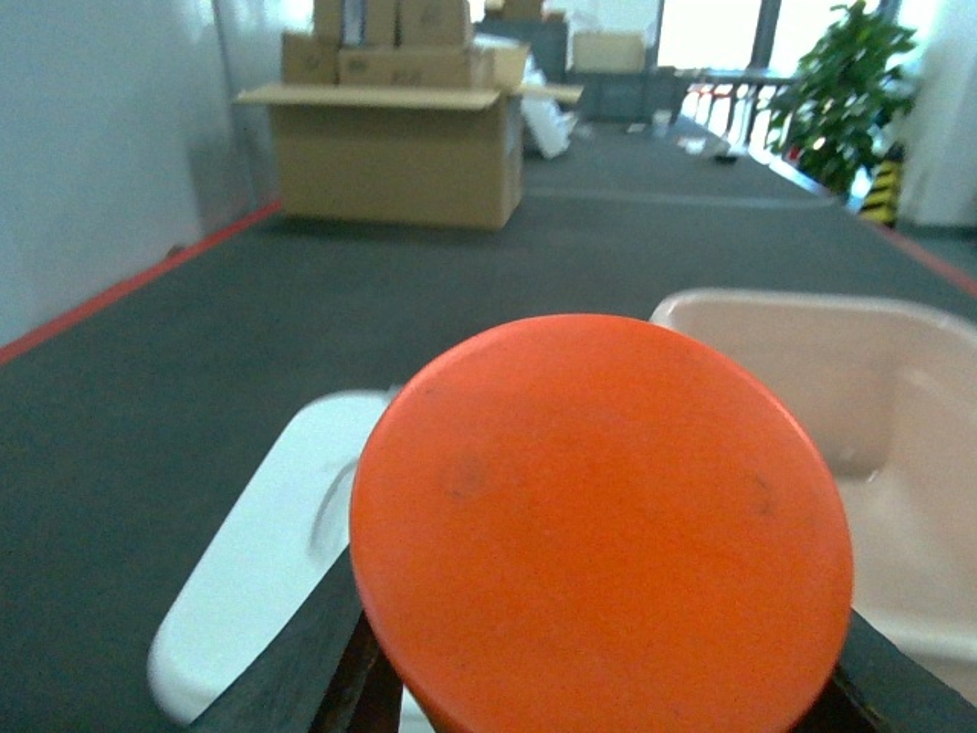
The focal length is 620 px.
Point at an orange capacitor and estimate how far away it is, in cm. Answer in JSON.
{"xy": [603, 527], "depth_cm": 6.0}
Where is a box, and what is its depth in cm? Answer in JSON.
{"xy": [870, 414], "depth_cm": 48.8}
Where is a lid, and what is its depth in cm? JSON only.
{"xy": [277, 567], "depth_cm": 42.9}
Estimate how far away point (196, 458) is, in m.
0.551
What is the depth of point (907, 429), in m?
0.466
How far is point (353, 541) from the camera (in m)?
0.063
